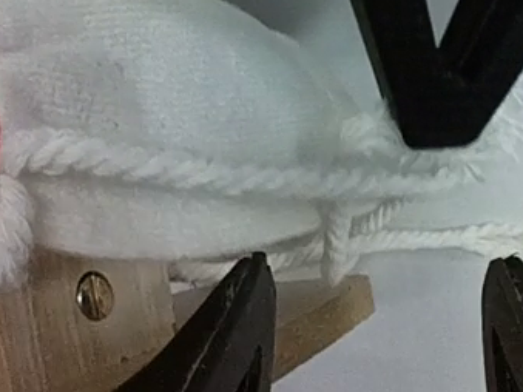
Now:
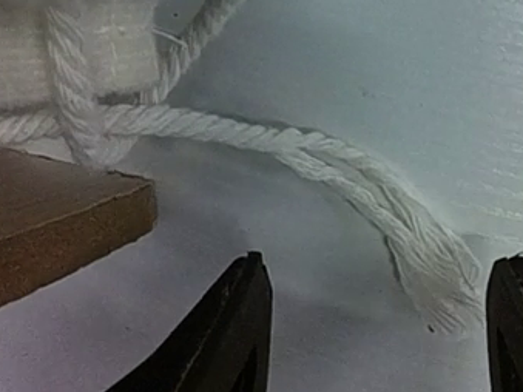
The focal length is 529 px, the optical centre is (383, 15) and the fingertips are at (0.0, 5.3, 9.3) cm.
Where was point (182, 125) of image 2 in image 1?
[398, 241]
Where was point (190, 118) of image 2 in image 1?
[402, 236]
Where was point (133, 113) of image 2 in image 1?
[366, 239]
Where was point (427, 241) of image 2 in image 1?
out of view
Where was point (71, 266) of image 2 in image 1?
[332, 338]
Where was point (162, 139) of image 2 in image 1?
[386, 253]
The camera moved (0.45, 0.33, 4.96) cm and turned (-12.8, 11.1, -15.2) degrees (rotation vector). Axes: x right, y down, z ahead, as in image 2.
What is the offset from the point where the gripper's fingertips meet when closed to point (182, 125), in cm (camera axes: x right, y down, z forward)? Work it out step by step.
Match in image 1: (398, 241)
Lens distortion: too large to triangulate
Estimated depth: about 11.4 cm
Right of the camera: about -4.6 cm
Down from the camera: about 2.5 cm
From the fingertips = (right, down, depth) - fingertips = (-4.6, 2.5, 11.4) - (0.0, 5.3, 9.3) = (-4.6, -2.8, 2.1) cm
Between the fingers? no
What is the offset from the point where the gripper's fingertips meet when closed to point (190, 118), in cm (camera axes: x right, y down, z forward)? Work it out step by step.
Match in image 1: (402, 236)
Lens distortion: too large to triangulate
Estimated depth: about 11.5 cm
Right of the camera: about -4.5 cm
Down from the camera: about 2.4 cm
From the fingertips = (right, down, depth) - fingertips = (-4.5, 2.4, 11.5) - (0.0, 5.3, 9.3) = (-4.5, -2.9, 2.2) cm
Between the fingers? no
